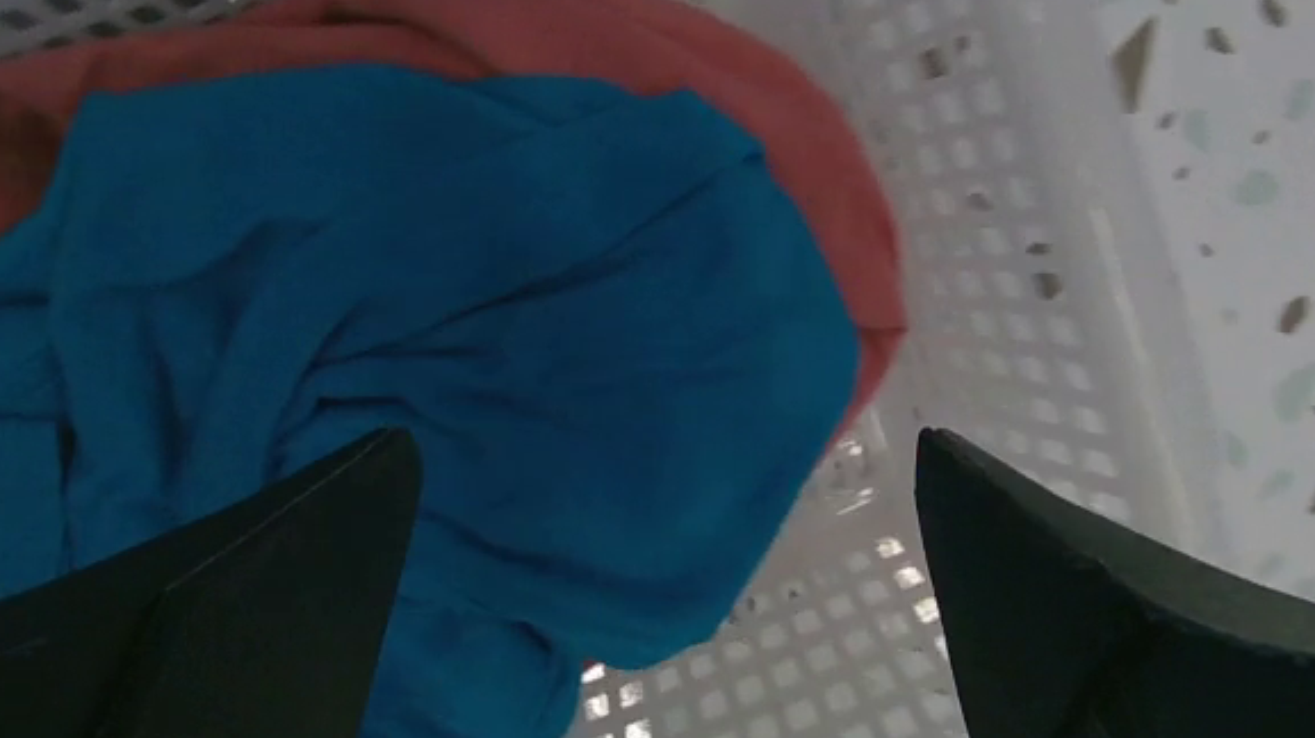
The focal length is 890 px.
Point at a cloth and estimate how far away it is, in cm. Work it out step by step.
Pixel: (564, 279)
Edge pixels: (55, 176), (731, 598)
Size in pixels = √((731 − 55)² + (598 − 176)²) = 797 px
Physical size ≈ 17.4 cm
Depth = focal length × physical size / size in pixels = 890 × 17.4 / 797 = 19.4 cm
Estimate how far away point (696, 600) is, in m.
0.203
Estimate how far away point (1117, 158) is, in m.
0.272
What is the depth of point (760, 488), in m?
0.206
